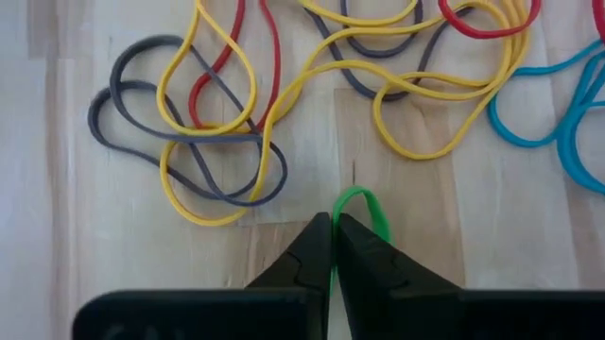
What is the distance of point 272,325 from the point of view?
3.5cm

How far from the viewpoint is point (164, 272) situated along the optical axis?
10.4 cm

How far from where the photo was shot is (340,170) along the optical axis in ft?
0.361

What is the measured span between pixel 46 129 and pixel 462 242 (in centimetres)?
15.3

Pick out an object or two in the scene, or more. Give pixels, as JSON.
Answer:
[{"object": "small green rubber band", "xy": [357, 204]}]

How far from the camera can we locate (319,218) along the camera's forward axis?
0.327 feet

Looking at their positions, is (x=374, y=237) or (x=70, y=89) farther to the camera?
(x=70, y=89)

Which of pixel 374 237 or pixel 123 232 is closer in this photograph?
pixel 374 237

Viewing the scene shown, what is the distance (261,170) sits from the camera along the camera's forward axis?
102 mm

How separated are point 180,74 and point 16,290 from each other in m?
0.090

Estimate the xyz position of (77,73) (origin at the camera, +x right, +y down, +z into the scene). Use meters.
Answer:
(-0.082, -0.036, 0.109)

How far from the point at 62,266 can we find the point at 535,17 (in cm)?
19.4

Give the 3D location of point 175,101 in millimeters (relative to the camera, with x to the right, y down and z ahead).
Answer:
(-46, -26, 109)

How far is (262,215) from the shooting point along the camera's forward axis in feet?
0.349

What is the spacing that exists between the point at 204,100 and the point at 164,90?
0.013 m

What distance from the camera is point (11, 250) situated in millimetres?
102

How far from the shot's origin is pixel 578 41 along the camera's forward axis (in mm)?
120
